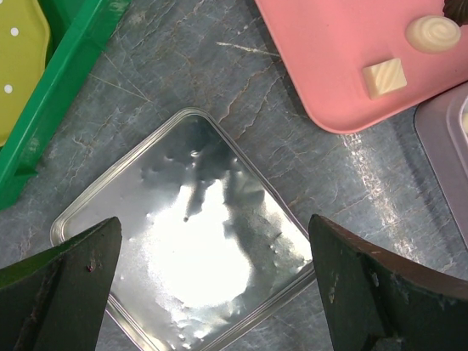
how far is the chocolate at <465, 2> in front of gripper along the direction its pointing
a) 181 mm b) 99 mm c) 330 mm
a
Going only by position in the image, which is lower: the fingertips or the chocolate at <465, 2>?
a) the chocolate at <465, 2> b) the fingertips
b
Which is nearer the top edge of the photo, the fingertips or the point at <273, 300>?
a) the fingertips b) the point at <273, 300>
a
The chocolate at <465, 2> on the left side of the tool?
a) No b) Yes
a
